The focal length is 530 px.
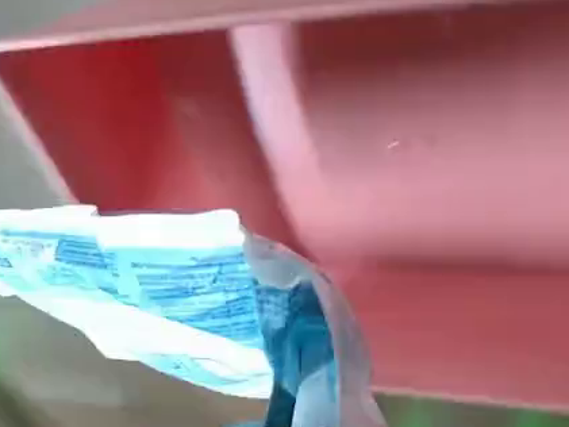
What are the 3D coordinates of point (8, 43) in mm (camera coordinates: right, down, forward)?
(-115, -71, 230)

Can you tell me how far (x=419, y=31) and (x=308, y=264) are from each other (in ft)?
0.548

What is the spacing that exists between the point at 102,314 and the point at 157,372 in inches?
18.99

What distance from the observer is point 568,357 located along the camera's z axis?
0.985 feet

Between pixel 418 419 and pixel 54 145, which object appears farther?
pixel 418 419

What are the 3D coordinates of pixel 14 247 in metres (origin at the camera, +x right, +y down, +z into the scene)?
(-0.086, 0.011, 0.175)

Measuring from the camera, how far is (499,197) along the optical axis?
1.032 feet

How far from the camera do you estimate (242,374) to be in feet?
0.555

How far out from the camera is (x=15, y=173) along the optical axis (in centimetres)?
45.6

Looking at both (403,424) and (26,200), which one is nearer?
(26,200)

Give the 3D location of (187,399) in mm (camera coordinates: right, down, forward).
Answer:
(-118, 228, 657)

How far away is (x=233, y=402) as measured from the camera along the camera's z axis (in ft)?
2.054

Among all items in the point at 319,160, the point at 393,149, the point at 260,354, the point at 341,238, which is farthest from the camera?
the point at 341,238

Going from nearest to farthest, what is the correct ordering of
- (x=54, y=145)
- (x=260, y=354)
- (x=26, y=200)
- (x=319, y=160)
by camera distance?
(x=260, y=354)
(x=54, y=145)
(x=319, y=160)
(x=26, y=200)

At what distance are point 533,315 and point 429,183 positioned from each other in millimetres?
111

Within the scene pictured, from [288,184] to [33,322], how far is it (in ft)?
1.390

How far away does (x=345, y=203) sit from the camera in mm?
357

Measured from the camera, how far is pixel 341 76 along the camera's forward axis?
0.294 metres

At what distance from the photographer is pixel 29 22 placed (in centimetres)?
34.5

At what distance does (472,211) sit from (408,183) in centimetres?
4.6

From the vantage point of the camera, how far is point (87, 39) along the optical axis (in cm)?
21.6

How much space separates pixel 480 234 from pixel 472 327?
6.2 cm

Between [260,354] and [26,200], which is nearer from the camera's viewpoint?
[260,354]
